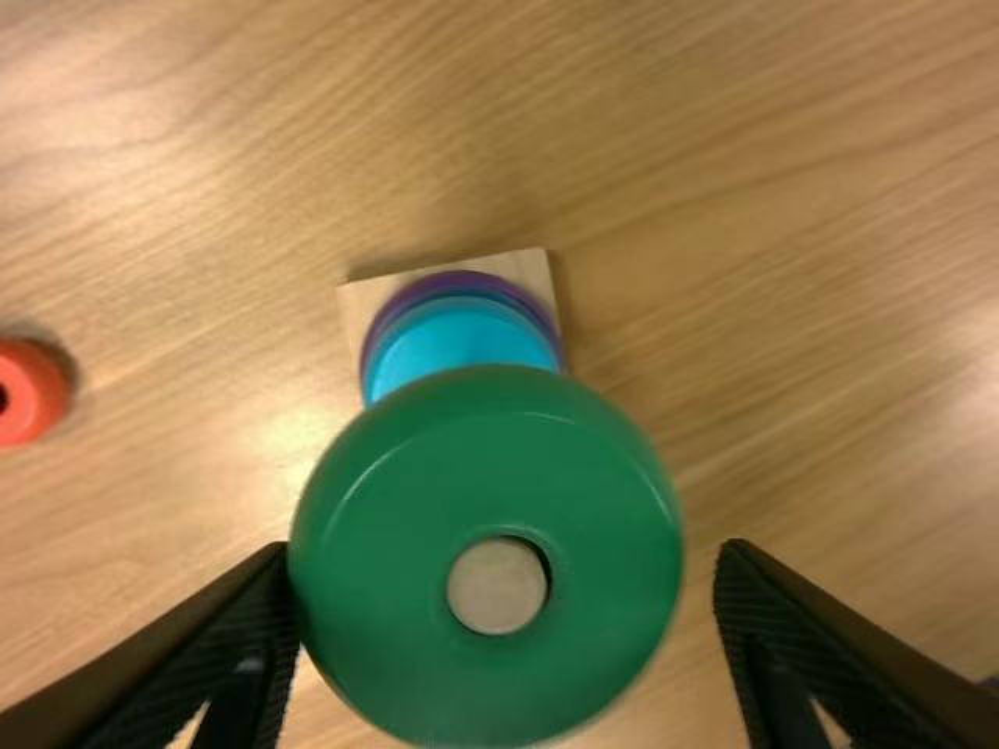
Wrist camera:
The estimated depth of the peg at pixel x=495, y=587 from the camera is 3.3 inches.
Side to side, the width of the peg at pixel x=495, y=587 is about 0.5 inches.
